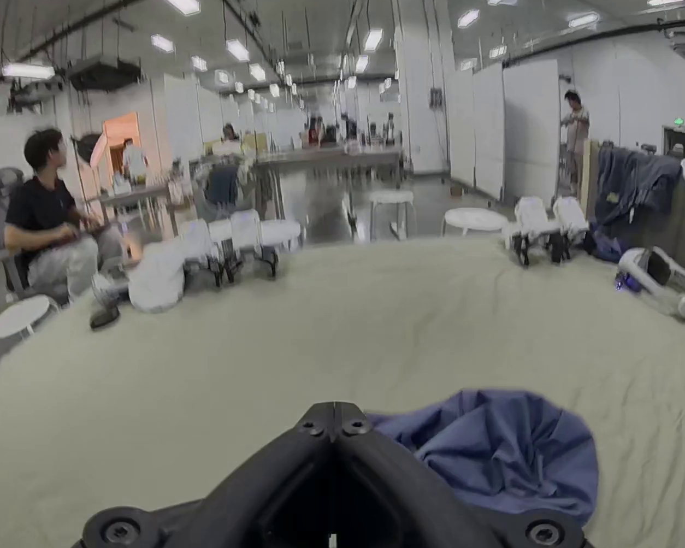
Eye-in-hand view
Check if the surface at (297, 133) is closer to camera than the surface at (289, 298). nope
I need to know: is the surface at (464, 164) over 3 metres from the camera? yep
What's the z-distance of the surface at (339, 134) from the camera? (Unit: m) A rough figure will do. 6.7
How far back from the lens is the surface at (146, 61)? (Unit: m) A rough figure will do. 5.0
